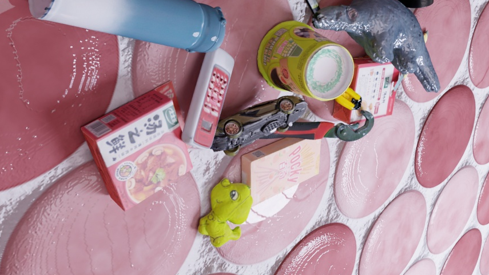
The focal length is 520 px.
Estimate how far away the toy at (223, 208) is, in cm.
80.5
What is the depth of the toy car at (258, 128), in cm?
76.7
